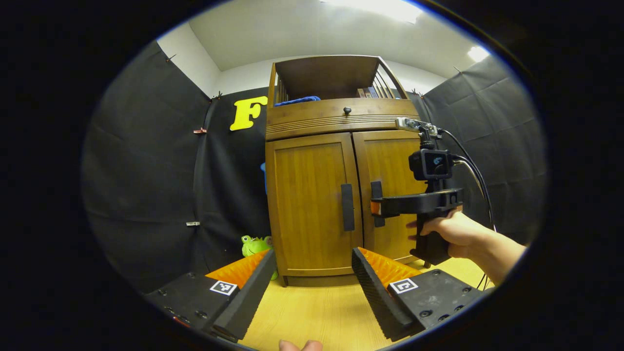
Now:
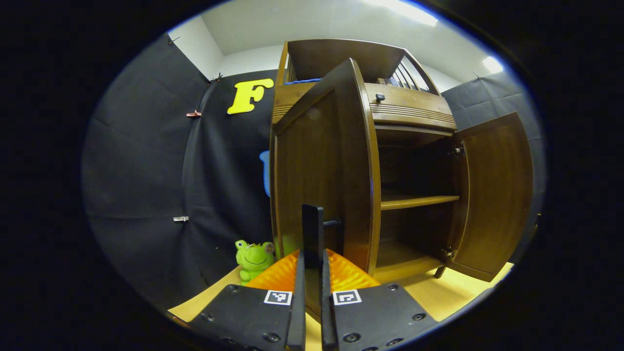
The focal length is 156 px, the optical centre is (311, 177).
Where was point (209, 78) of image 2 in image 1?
[210, 96]
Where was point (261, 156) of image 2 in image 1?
[261, 167]
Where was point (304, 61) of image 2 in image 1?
[292, 78]
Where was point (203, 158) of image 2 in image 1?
[211, 170]
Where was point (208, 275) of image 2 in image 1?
hidden
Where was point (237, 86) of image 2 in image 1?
[236, 104]
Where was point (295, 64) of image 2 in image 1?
[284, 82]
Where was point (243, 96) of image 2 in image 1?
[242, 114]
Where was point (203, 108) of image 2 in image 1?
[207, 125]
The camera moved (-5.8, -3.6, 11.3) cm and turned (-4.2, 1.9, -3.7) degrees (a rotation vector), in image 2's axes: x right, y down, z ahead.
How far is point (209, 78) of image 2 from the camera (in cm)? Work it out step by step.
Same point in image 1: (210, 96)
Lens distortion: too large to triangulate
Depth by eye ≈ 79.8 cm
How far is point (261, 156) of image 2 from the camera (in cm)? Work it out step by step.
Same point in image 1: (261, 167)
Lens distortion: small
Without the rotation = (261, 167) rotated by (4.2, -1.9, 3.7) degrees = (256, 152)
Shift in x = 256 − 261 = -5 px, too small to triangulate
Depth by eye ≈ 82.2 cm
